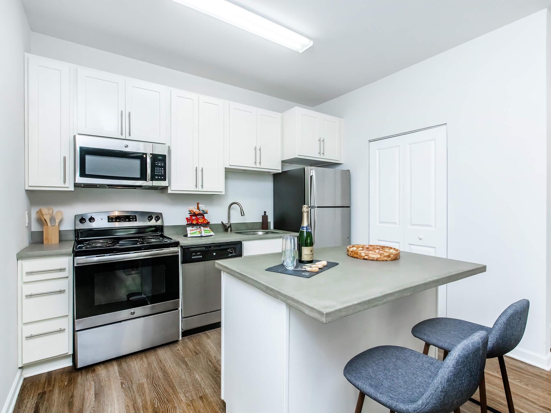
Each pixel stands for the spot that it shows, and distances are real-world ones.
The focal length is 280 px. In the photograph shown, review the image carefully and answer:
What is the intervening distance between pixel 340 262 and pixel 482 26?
8.08ft

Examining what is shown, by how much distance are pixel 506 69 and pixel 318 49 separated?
162 centimetres

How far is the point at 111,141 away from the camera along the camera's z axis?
99.0 inches

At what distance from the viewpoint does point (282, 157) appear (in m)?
3.73

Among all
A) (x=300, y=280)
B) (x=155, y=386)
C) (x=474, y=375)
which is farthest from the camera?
(x=155, y=386)

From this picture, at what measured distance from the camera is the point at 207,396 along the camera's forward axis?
1.84 meters

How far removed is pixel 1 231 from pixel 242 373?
1.60 metres

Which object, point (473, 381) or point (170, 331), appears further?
point (170, 331)

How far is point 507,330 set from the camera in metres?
1.23

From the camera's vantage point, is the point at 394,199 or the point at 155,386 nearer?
the point at 155,386

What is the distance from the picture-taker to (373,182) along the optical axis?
352 centimetres

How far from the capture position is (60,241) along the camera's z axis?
2560 mm

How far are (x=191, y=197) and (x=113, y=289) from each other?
1347mm

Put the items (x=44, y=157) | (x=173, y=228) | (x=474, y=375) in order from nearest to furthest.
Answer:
1. (x=474, y=375)
2. (x=44, y=157)
3. (x=173, y=228)

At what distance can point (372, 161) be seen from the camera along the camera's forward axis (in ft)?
11.6

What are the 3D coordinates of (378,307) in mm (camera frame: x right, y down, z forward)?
(558, 544, 1524)

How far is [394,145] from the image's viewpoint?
327 cm

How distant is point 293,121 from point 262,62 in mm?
806

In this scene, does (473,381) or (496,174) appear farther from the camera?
(496,174)

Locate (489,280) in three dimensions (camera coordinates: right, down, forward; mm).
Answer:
(1876, 648, 2467)

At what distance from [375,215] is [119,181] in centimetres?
282

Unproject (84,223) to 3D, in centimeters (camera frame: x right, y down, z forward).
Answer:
(-177, 16, 263)

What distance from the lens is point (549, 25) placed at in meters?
2.22
